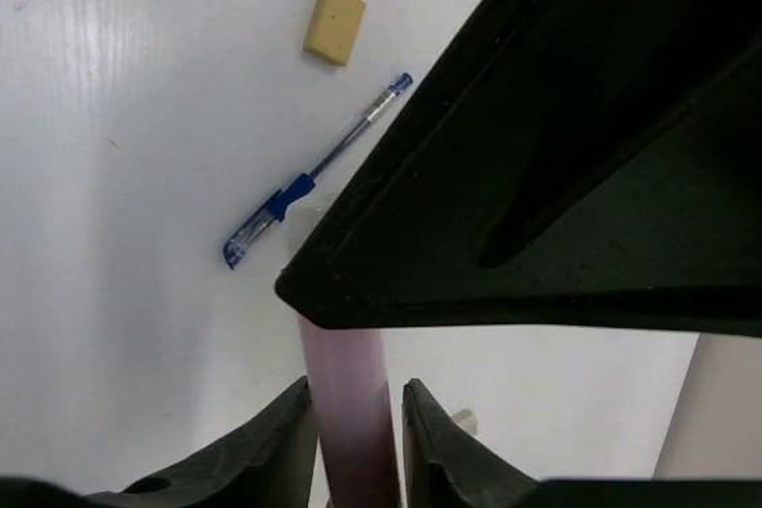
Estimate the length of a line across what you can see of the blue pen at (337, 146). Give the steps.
Actual size ≈ 14.6 cm
Edge pixels: (226, 258), (408, 76)
Size in the image = √((408 − 226)² + (258 − 76)²) = 257 px
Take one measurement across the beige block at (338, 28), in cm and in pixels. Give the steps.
Actual size ≈ 2.4 cm
Edge pixels: (310, 20), (356, 34)
Size in the image = √((356 − 310)² + (34 − 20)²) = 48 px
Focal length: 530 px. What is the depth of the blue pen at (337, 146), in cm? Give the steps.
Distance = focal length × actual size ÷ size in the image = 530 × 14.6 ÷ 257 = 30.1 cm
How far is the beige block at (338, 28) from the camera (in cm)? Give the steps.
Distance = focal length × actual size ÷ size in the image = 530 × 2.4 ÷ 48 = 26.5 cm
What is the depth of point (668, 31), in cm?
6.2
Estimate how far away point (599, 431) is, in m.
0.543
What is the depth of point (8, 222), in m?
0.232
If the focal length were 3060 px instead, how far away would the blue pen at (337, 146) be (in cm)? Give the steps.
Distance = focal length × actual size ÷ size in the image = 3060 × 14.6 ÷ 257 = 173.8 cm
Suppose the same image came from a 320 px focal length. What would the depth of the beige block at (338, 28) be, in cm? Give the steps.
Distance = focal length × actual size ÷ size in the image = 320 × 2.4 ÷ 48 = 16.0 cm
